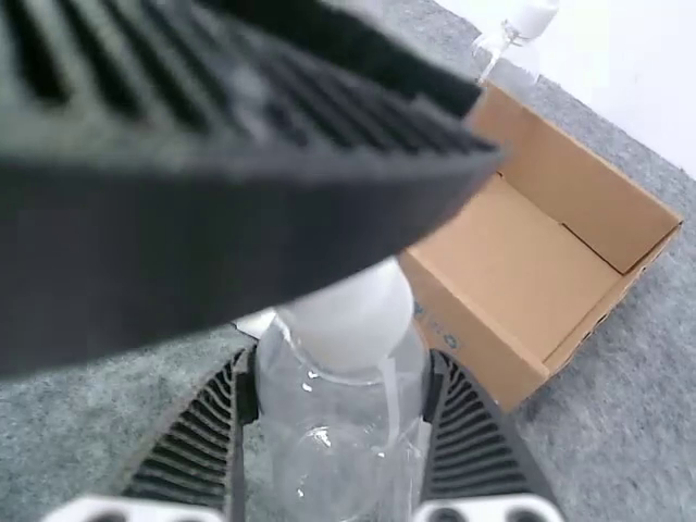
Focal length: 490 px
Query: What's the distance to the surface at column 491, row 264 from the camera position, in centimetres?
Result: 29.9 cm
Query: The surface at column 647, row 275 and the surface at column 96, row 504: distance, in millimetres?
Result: 342 mm
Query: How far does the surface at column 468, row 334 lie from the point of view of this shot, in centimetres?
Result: 21.2 cm
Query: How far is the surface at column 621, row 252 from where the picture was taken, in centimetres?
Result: 30.7 cm
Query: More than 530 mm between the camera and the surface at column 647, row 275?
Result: No
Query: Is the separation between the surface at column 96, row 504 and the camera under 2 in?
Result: No
